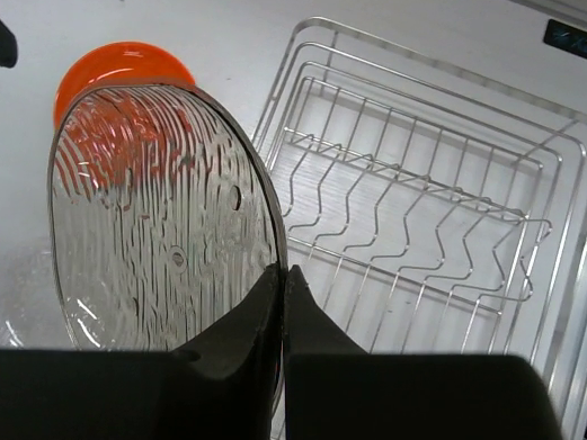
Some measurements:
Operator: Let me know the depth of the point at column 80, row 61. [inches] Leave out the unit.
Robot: 18
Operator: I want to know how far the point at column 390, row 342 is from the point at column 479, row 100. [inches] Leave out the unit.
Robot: 12
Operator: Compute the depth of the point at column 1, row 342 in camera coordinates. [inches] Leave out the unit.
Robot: 18
